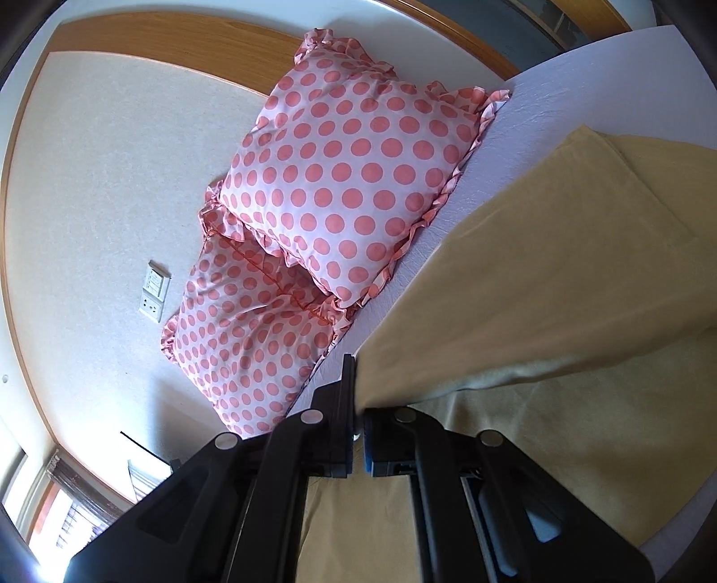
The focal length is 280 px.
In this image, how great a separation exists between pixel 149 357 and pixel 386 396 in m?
0.998

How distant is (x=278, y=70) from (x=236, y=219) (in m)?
0.358

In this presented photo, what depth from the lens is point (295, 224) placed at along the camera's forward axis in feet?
1.376

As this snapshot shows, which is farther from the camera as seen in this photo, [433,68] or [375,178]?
[433,68]

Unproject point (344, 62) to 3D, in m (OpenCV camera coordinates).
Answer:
(-0.023, -0.413, 0.369)

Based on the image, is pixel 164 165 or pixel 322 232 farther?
pixel 164 165

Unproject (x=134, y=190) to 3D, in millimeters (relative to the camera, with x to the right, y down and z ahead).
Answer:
(-619, -280, 539)

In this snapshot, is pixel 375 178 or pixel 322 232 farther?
pixel 322 232

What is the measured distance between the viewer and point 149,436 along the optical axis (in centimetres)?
92.5

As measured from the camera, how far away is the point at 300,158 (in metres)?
0.388

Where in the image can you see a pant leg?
[559,287]

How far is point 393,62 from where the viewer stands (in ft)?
1.478

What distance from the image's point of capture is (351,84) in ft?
1.174

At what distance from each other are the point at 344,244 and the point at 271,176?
0.566 ft

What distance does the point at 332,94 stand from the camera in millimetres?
365

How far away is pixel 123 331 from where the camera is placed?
0.703 meters

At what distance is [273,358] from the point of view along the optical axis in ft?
1.724

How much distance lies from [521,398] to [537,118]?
11.25 inches
